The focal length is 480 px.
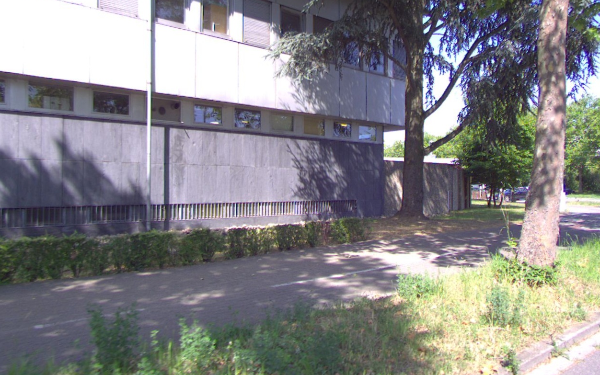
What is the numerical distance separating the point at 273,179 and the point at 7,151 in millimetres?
7984

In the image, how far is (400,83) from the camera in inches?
786

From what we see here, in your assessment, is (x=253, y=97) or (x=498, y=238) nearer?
(x=498, y=238)

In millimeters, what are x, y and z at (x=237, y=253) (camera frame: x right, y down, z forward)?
(-1237, 1251, 9372)

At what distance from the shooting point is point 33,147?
11.4 m

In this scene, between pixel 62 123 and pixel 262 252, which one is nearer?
pixel 262 252

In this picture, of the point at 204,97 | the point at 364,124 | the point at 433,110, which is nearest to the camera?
the point at 204,97

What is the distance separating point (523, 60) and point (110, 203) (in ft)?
41.6

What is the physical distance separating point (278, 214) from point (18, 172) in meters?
8.07

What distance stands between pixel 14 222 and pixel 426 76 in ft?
37.5

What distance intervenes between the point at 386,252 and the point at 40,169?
8480mm

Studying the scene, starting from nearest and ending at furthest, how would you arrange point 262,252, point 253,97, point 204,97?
point 262,252
point 204,97
point 253,97

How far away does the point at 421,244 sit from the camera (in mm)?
11252

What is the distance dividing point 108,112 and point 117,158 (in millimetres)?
1221

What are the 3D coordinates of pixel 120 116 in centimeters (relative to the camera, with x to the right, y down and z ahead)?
(-492, -188, 1283)

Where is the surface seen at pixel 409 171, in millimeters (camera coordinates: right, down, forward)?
(3842, -563, 16920)

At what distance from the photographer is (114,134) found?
12657mm

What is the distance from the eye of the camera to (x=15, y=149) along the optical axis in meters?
11.1

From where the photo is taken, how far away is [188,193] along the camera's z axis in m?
14.1

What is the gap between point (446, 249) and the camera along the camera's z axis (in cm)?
1062

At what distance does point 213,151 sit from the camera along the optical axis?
1471 cm

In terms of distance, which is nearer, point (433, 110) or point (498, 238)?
point (498, 238)

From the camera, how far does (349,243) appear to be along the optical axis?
35.8 ft
